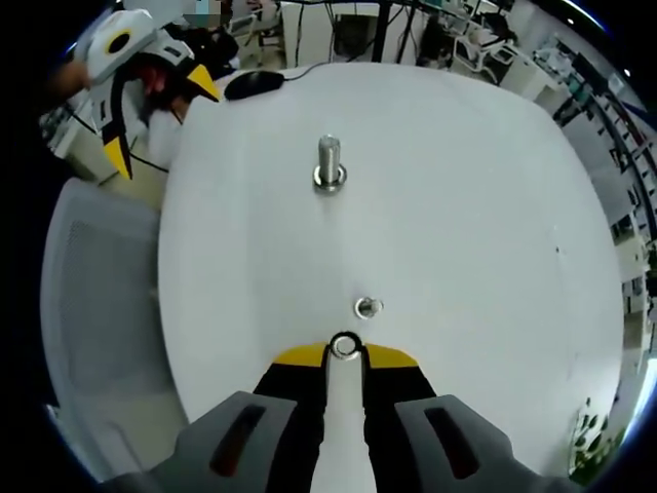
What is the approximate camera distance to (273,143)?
258 mm

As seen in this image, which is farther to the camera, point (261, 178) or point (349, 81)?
point (349, 81)

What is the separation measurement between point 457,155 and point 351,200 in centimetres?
18.8

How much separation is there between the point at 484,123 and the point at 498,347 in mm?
397

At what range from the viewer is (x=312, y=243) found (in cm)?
21.9

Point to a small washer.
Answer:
[346, 347]

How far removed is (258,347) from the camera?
0.188m

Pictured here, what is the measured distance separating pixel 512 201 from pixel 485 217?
0.274ft

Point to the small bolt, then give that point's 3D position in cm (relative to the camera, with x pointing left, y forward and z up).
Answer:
(366, 307), at (-2.9, 19.8, -5.2)

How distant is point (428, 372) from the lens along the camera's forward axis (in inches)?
7.22

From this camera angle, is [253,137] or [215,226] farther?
[253,137]

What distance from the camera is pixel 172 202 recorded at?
23.1cm

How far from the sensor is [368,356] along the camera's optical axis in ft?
0.307

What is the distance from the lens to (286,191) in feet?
0.774

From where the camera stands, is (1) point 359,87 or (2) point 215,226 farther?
(1) point 359,87

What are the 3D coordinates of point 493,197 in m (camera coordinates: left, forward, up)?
(-0.226, 0.247, 0.078)

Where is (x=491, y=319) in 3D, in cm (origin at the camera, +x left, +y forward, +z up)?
(-18.2, 19.9, -8.0)

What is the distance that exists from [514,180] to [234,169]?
1.426 ft

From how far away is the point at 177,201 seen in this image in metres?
0.232
